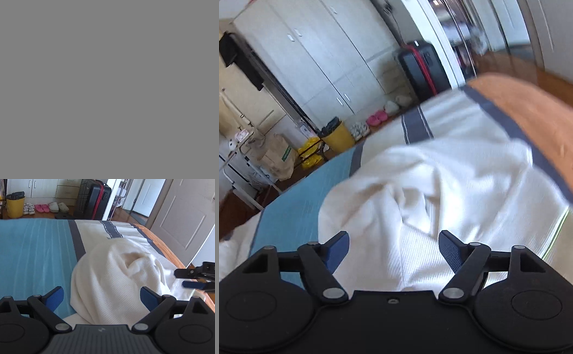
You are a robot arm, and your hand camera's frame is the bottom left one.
Prompt: Quick one: depth of the yellow bin near (15, 206) in cm? Leave out the unit.
Response: 109.8

Prompt: Quick one: depth of the bed near (9, 257) in cm? Leave out the unit.
Response: 27.9

Prompt: Quick one: depth of the point at (89, 189) in cm? Leave out the unit.
Response: 109.1

Prompt: Quick one: depth of the black suitcase near (94, 199) in cm? Leave out the unit.
Response: 114.6

Prompt: Quick one: depth of the point at (122, 207) in cm? Leave out the unit.
Response: 285.9

Prompt: Quick one: depth of the point at (0, 182) in cm? Leave out the unit.
Response: 100.1

Prompt: What's the 3D distance the bed near (9, 257) to the yellow bin near (15, 206) in cm? Leave out the unit.
Response: 126.2

Prompt: What's the z-distance of the point at (99, 211) from the camera in cm? Leave out the unit.
Response: 126.3

